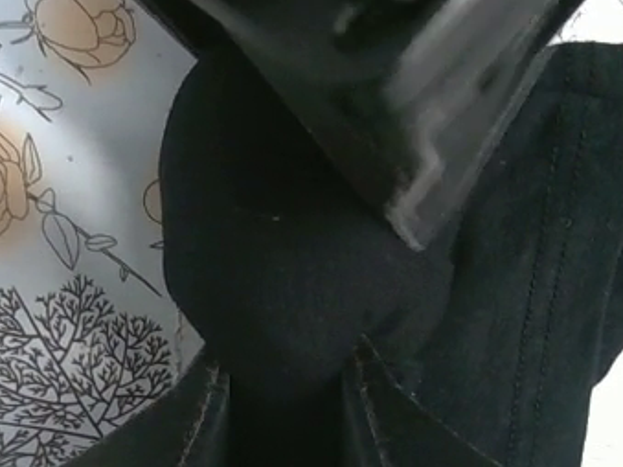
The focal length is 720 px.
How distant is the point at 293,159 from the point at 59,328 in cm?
6.8

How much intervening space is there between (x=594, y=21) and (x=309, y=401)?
11.4 centimetres

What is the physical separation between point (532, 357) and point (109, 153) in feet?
0.316

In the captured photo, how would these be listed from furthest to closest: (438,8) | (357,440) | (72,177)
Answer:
(72,177) > (357,440) > (438,8)

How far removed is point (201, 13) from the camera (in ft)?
0.395

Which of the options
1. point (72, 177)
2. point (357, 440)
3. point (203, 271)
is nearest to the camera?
point (357, 440)

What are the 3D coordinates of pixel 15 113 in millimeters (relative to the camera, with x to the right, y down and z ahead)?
(-59, -24, 142)

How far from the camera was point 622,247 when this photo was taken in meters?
0.155

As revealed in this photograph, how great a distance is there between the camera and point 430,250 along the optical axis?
0.126 m

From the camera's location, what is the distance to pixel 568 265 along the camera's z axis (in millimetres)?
151

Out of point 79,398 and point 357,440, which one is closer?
point 357,440

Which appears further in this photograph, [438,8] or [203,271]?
[203,271]

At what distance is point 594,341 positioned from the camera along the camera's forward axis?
0.151 metres

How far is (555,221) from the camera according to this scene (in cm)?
15.2

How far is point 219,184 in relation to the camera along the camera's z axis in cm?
11.3

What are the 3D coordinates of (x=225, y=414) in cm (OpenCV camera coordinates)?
(-1.3, 2.6, 10.4)

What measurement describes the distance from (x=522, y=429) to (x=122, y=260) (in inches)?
3.56

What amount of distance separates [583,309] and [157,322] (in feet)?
0.293

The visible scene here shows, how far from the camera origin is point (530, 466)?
15.2 centimetres

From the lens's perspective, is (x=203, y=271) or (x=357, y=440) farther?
(x=203, y=271)

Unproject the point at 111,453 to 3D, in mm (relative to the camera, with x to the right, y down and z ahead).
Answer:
(-24, 26, 84)

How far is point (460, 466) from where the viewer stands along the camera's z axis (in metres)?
0.081
